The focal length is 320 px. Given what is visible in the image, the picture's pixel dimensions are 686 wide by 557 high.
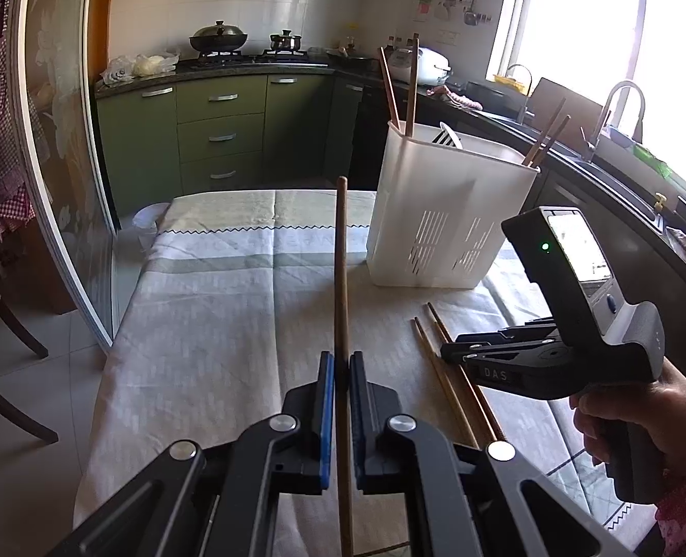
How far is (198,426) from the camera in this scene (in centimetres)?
19.1

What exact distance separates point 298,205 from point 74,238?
0.792 metres

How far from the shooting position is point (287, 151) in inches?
67.62

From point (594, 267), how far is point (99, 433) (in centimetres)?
35.2

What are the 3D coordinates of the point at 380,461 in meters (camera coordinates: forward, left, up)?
(0.068, -0.009, -0.045)

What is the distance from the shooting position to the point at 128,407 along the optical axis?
0.186 m

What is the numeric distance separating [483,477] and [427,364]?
0.206 m

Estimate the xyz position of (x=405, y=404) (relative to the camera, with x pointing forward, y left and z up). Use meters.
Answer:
(0.231, -0.049, -0.098)

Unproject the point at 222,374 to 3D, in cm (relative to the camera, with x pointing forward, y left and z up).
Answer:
(22.6, 9.4, -7.4)

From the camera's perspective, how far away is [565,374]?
12.9 cm

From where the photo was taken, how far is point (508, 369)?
0.516 ft

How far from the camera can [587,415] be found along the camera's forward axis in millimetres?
141

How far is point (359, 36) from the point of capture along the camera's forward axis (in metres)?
1.796

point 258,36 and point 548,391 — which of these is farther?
point 258,36

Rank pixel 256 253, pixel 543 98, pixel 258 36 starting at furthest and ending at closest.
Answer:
1. pixel 258 36
2. pixel 543 98
3. pixel 256 253

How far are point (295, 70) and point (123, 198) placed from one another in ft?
3.683

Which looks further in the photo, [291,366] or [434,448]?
[291,366]

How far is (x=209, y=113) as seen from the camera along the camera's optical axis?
1322mm

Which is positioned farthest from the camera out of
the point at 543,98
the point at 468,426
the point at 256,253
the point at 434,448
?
the point at 543,98

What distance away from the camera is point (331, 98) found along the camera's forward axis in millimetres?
1605

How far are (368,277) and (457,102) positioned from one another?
1058 mm

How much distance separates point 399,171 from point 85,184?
1260 millimetres

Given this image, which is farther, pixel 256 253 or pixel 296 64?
pixel 296 64
